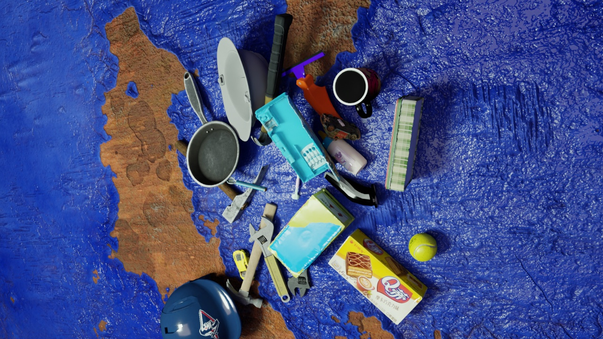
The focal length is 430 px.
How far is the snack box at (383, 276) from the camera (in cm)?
109.7
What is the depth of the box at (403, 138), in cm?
96.7
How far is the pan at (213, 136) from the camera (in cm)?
123.2
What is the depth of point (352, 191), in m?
1.058
